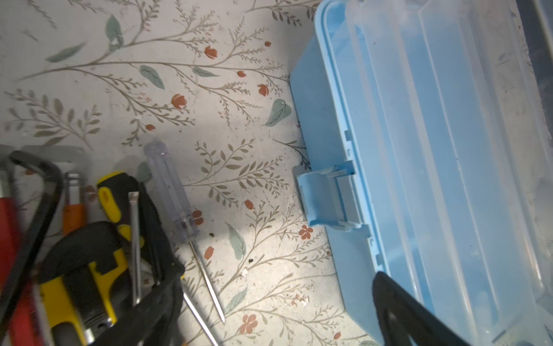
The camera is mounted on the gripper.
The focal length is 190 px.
The spot at pixel (301, 171): less than 30 cm from camera? Reply YES or NO.
YES
Which of the spot at pixel (249, 223) and the spot at pixel (406, 317) is at the greater distance from the camera?
The spot at pixel (249, 223)
Give the 3D distance separating the spot at pixel (301, 171) and the spot at pixel (138, 86). In centimetres, please.
15.6 cm
Where along the depth axis is the spot at pixel (56, 75), counting from the camera (centimetres)?
14.1 cm
The spot at pixel (186, 140) to the spot at pixel (406, 317), how far (centimetres)?
17.3 cm
What's the straight distance from the spot at pixel (56, 75) over to the spot at pixel (249, 223) (centimetres)?
17.6 cm
The spot at pixel (186, 140) closer than 9 cm to the lens? Reply YES or NO.
NO
